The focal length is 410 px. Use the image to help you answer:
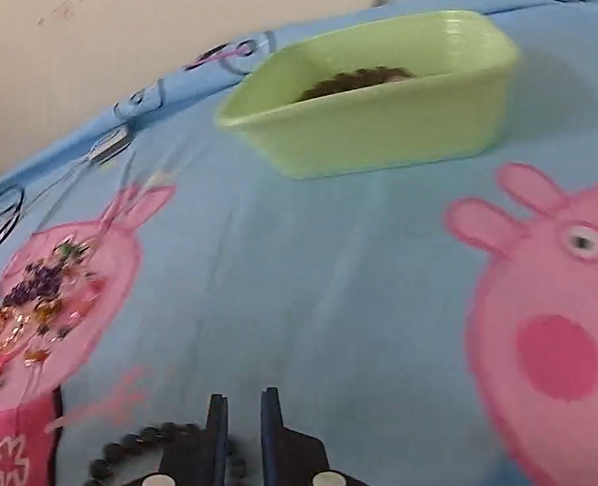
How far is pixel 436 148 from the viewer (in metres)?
0.20

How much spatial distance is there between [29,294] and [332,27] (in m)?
0.42

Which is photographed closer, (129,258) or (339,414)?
(339,414)

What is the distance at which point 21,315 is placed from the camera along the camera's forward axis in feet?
0.85

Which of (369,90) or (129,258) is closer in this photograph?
(369,90)

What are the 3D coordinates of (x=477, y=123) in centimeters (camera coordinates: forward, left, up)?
(18.7, -9.0, 6.2)

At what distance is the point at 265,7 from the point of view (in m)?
0.44

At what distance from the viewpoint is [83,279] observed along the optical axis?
25.7cm

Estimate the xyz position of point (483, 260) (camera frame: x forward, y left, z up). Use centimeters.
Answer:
(15.5, -7.5, -0.5)

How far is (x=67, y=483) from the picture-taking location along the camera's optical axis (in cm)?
13.5

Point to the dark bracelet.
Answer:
[133,444]

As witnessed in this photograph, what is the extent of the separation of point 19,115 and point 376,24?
55.2 cm

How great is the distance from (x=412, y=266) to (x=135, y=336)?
13.8 cm

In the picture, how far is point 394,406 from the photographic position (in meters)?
0.12

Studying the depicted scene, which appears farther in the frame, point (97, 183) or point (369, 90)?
point (97, 183)

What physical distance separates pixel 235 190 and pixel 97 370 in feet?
0.47

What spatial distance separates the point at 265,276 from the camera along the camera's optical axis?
7.59 inches

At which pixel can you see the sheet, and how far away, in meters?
(340, 277), 0.176 meters

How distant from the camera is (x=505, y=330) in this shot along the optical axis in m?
0.13
